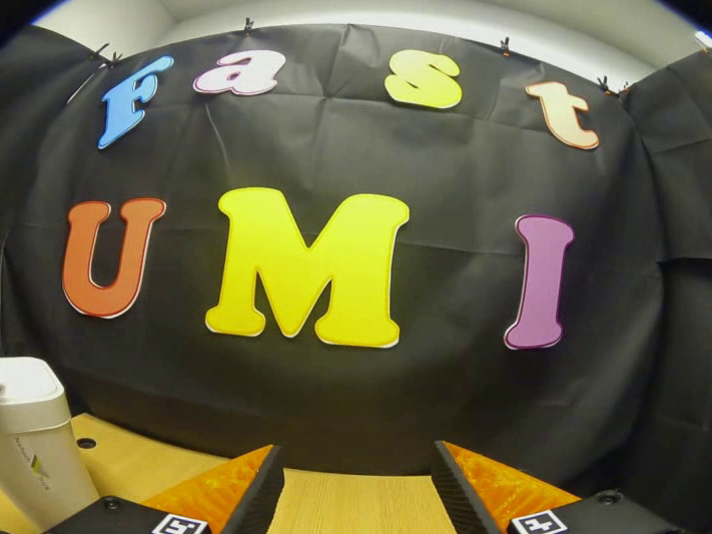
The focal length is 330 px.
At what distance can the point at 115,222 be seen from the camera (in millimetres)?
567

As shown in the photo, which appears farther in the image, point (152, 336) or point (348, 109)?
point (348, 109)

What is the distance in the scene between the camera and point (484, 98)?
0.67 m

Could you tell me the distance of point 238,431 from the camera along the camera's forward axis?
539 millimetres

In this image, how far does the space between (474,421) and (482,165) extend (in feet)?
1.96

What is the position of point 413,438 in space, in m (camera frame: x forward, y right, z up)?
(0.546, 0.115, -0.381)

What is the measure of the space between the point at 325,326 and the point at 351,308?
0.189 ft

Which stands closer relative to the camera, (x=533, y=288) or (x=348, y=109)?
(x=533, y=288)

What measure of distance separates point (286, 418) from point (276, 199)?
0.47m

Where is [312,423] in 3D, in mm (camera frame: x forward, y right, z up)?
(541, -84, -334)

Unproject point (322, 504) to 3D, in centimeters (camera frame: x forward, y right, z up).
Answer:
(44.1, -6.4, -49.5)

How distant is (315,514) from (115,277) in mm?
675

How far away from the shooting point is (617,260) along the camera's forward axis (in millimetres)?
579

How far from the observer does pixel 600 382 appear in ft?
1.76

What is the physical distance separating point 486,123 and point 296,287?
601mm

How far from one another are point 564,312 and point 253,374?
63.0 centimetres

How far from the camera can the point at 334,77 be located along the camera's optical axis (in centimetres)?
66.7

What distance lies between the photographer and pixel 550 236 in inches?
22.45

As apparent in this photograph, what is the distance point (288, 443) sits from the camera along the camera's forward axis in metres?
0.54

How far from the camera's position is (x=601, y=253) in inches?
22.85
